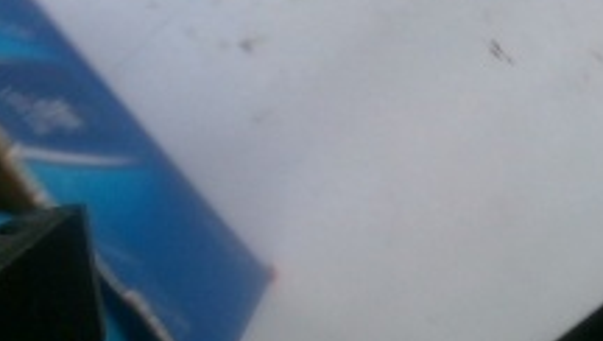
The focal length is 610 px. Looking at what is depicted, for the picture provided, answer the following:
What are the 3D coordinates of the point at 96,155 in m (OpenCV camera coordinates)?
(-0.088, -0.006, 0.268)

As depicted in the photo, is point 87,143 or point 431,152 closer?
point 87,143

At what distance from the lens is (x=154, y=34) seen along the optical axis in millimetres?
360

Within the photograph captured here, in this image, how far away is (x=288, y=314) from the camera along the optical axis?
1.213 feet

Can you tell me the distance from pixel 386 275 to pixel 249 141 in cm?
11.5

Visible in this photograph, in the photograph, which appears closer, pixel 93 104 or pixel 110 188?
pixel 110 188

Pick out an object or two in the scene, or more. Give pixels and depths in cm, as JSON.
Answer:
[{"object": "box", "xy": [90, 169], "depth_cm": 25.0}]

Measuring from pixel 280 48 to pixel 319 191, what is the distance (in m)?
0.086

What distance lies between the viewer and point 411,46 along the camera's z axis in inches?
13.85

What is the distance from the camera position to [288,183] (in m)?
0.363

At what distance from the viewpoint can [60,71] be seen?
0.996 ft

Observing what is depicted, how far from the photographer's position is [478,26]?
1.145 ft

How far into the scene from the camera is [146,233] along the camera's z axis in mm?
251

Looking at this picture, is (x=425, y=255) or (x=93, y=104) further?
(x=425, y=255)

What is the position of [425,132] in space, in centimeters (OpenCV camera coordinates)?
(7.3, -2.2, 35.6)

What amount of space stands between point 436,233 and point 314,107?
105 millimetres

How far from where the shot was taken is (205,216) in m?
0.341
